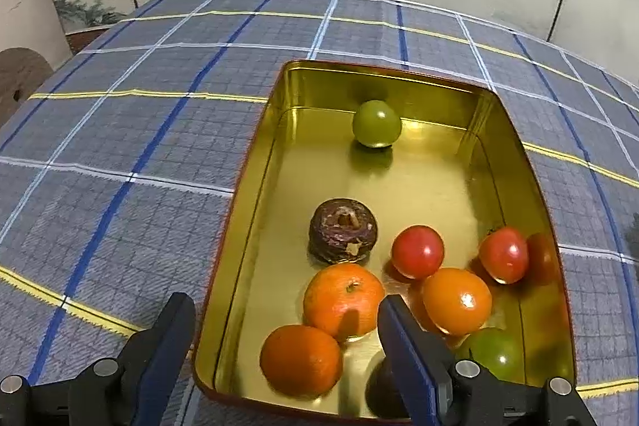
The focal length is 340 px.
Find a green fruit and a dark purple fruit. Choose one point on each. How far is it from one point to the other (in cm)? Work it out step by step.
Green fruit: at (495, 352), depth ≈ 13.0 cm
Dark purple fruit: at (344, 231), depth ≈ 18.6 cm
Gap across the image ≈ 8.7 cm
Depth gap = 18.6 − 13.0 = 5.6 cm
Total distance = √(gap across the image² + depth gap²) = √(8.7² + 5.6²) = 10.3 cm
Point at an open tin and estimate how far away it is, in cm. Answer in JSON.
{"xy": [559, 278], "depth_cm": 13.5}
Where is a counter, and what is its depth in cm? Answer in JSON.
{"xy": [104, 177], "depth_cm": 25.1}
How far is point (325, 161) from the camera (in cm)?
25.0
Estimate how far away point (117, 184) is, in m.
0.245
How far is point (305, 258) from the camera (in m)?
0.203
